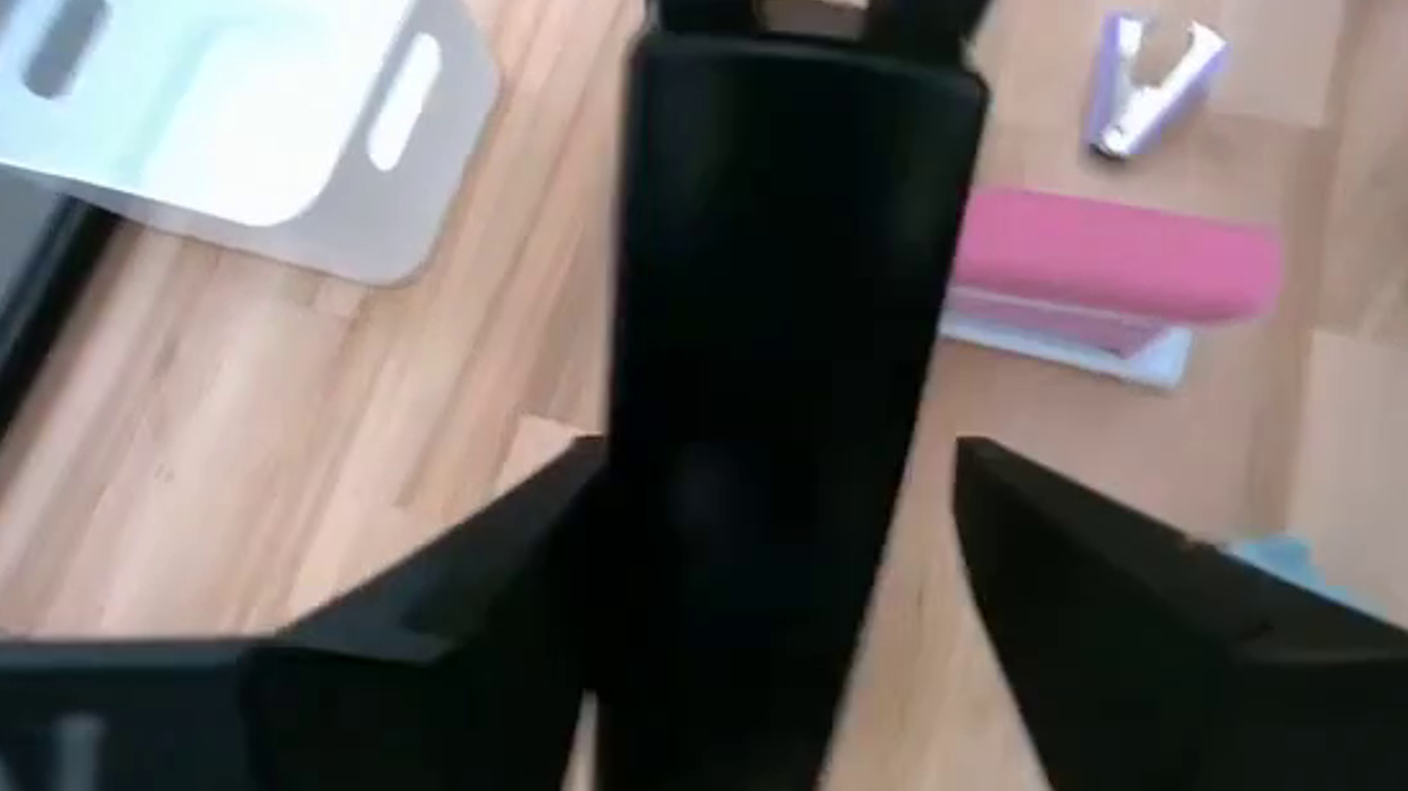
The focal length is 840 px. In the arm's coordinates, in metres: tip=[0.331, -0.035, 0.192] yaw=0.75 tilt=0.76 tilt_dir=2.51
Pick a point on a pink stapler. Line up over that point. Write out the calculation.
Pink stapler: at (1088, 281)
Where the gripper would land: (792, 481)
Error right in the image ~ 0.076 m
Error up in the image ~ 0.081 m
Image right, in the arm's axes = (cos(yaw), sin(yaw)) = (cos(0.75), sin(0.75)) = (0.732, 0.682)
Image up, in the arm's axes = (-sin(yaw), cos(yaw)) = (-0.682, 0.732)
Move = error right * image right + error up * image up = 0.076 * (0.732, 0.682) + 0.081 * (-0.682, 0.732) = (0.000, 0.111) m
New position = tip + move = (0.331, -0.035) + (0.000, 0.111) = (0.331, 0.076) m
Length of the move = sqrt(0.000**2 + 0.111**2) = 0.111 m
Lined up to begin with (within 0.02 m)? 0.111 >= 0.02, so no
